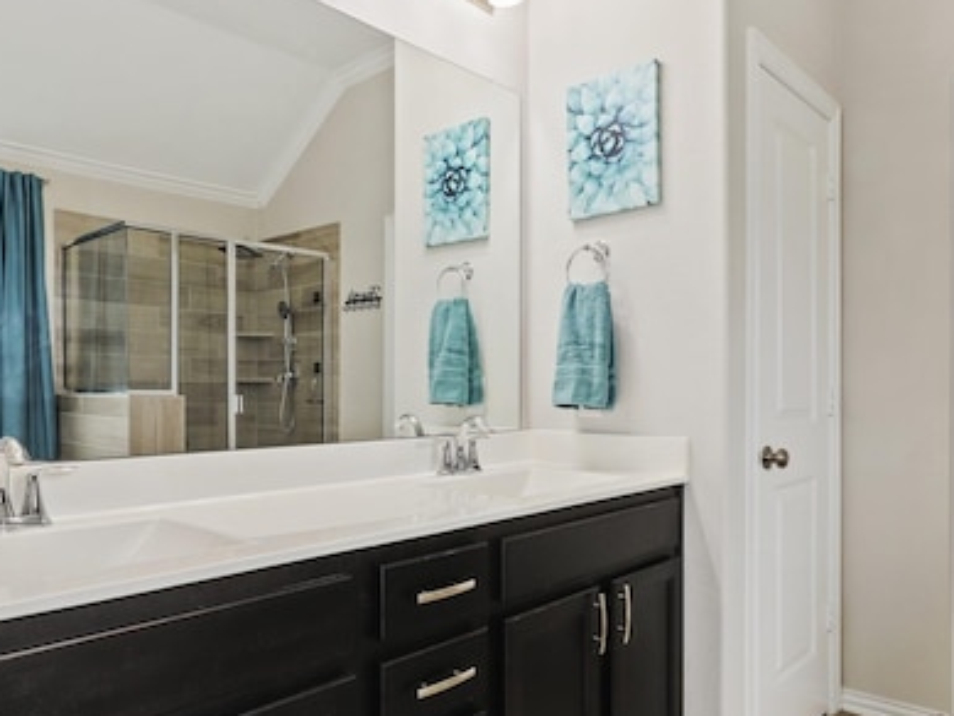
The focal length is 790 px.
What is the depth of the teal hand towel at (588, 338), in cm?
218.9
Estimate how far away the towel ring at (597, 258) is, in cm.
227.0
